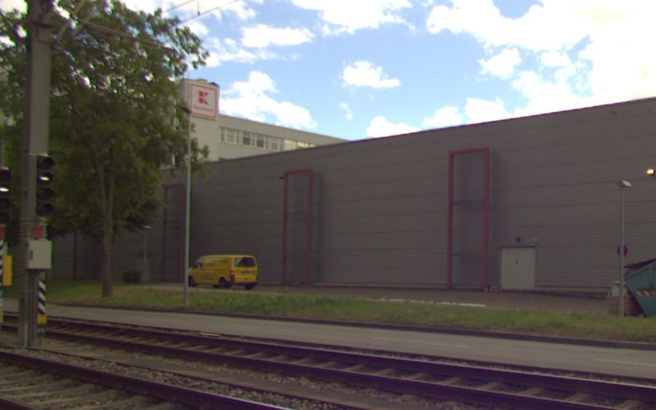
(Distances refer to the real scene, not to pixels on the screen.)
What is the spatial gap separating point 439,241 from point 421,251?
51.1 inches

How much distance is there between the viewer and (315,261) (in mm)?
50000

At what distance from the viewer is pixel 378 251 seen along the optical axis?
1800 inches

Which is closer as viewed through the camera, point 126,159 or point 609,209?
point 609,209

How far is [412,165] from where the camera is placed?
44.2 metres

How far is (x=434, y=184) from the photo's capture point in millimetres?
42744

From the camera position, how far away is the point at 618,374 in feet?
34.4

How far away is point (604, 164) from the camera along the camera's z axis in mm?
34730

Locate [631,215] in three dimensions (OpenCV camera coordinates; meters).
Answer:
(14.29, 0.46, 33.49)

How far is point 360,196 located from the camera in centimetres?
4729

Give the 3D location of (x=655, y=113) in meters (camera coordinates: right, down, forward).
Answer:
(15.21, -4.23, 33.08)

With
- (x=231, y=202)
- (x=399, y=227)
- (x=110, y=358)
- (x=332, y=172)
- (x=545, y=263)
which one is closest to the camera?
(x=110, y=358)

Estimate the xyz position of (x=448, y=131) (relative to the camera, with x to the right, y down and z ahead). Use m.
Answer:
(6.91, -4.10, 42.47)

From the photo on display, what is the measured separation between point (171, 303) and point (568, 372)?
2521 cm

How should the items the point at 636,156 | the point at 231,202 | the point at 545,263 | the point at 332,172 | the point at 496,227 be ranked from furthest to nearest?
1. the point at 231,202
2. the point at 332,172
3. the point at 496,227
4. the point at 545,263
5. the point at 636,156

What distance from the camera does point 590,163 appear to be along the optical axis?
116ft

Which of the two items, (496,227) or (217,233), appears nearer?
(496,227)

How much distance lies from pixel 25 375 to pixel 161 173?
32.1m

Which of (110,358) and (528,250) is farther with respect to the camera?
(528,250)

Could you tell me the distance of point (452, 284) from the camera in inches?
1621

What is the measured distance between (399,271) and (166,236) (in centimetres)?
2498

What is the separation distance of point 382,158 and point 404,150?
1.76 meters

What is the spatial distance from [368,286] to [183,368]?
35280 mm
